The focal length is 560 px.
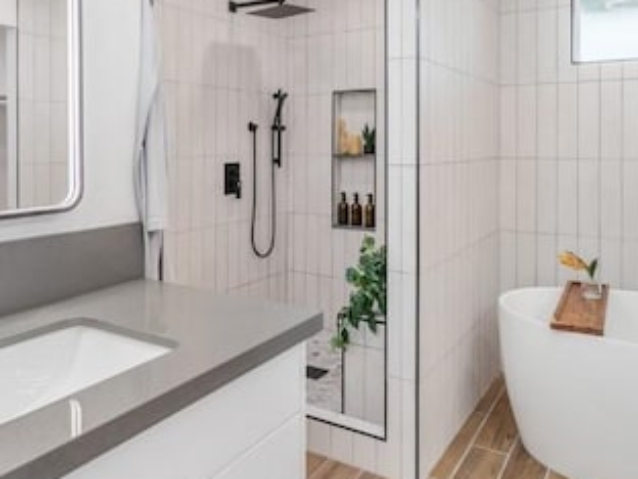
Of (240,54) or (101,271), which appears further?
(240,54)

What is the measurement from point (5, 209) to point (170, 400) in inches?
26.0

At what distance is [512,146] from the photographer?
3191 millimetres

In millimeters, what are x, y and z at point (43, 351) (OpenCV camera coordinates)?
(-568, 218, 1218)

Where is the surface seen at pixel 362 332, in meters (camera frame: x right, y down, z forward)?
(0.24, 0.48, 3.15)

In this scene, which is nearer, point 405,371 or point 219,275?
point 405,371

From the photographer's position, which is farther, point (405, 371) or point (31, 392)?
point (405, 371)

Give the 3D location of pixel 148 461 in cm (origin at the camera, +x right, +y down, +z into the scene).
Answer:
(-26, 33, 94)

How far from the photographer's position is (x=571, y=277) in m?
3.12

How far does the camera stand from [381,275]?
8.06ft

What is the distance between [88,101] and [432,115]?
136 centimetres

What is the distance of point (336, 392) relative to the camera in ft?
10.5

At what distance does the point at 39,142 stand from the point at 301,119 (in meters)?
2.55

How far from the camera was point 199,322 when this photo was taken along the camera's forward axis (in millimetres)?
1252

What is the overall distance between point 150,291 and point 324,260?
2406mm

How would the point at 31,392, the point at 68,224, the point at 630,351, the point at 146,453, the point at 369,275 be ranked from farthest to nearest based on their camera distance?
the point at 369,275 → the point at 630,351 → the point at 68,224 → the point at 31,392 → the point at 146,453

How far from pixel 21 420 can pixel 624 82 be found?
3.04 meters

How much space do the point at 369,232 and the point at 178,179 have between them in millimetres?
1265

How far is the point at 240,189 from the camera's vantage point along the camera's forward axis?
353 centimetres

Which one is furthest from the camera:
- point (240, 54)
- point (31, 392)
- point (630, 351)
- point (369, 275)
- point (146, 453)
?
point (240, 54)

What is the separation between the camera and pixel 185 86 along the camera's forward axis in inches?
120

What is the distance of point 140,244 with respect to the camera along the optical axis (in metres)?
1.58

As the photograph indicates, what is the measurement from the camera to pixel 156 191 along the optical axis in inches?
61.3
